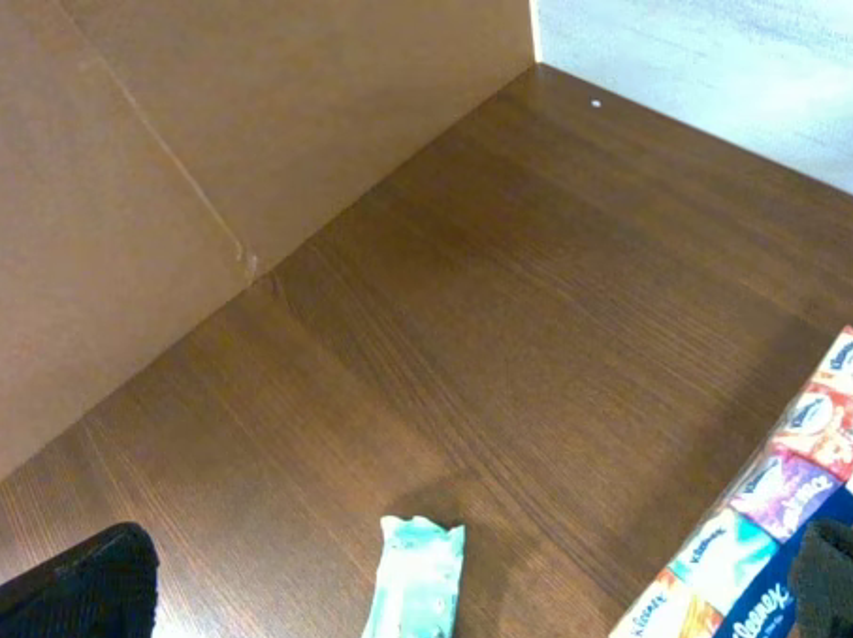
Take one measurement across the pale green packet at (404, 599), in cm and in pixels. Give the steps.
Real size: about 5.3 cm
Opposite edges: (376, 594), (455, 610)
Apparent size = sqrt((455 - 376)^2 + (610 - 594)^2) = 81 px
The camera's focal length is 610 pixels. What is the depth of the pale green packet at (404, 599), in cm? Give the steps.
Distance from the camera = focal length * real size / apparent size = 610 * 5.3 / 81 = 39.9 cm
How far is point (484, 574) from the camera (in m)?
0.427
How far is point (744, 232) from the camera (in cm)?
55.2
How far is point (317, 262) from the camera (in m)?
0.616
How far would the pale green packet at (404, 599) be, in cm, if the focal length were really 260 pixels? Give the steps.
Distance from the camera = focal length * real size / apparent size = 260 * 5.3 / 81 = 17.0 cm
